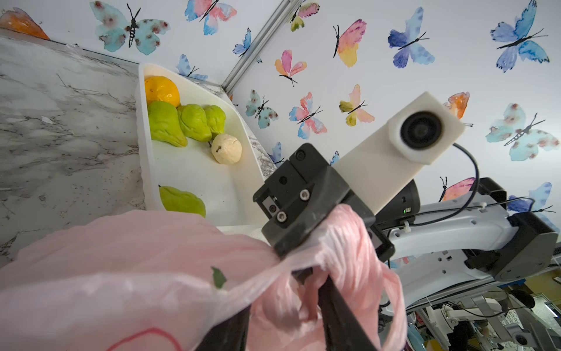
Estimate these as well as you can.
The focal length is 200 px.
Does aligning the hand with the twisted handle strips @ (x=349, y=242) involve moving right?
Yep
